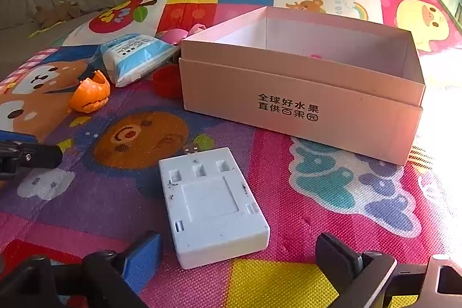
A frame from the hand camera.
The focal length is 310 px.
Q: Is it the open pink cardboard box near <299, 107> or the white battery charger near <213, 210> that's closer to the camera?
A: The white battery charger
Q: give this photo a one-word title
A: playmat
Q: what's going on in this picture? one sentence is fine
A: a gripper is reaching toward a white plastic device on a colorful cartoon mat, with an open pink box, a small packet and something orange behind it.
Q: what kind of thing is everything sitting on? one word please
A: mat
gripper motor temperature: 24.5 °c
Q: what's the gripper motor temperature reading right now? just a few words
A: 24.5 °c
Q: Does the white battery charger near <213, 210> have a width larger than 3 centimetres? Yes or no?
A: Yes
